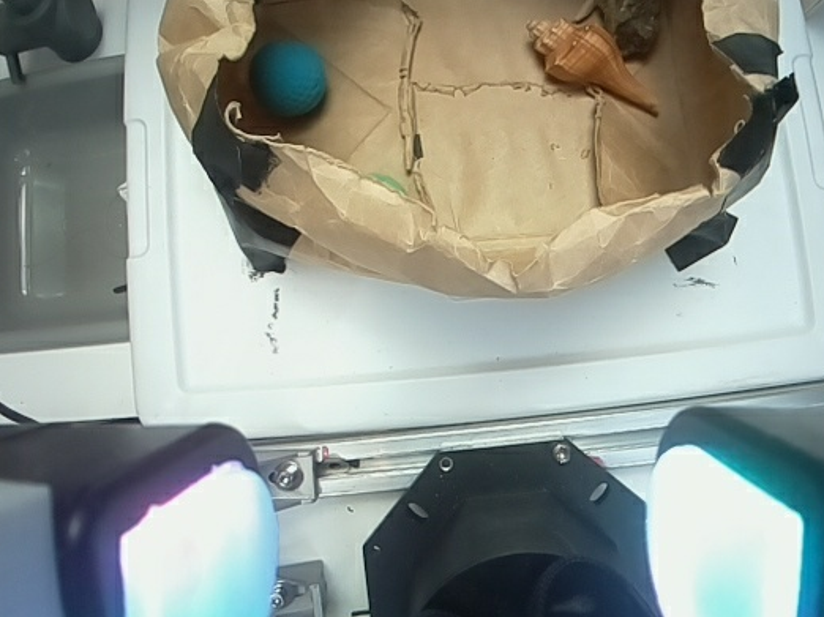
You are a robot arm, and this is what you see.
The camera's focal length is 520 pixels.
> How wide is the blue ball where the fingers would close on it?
1.6 in
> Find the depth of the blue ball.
10.7 in
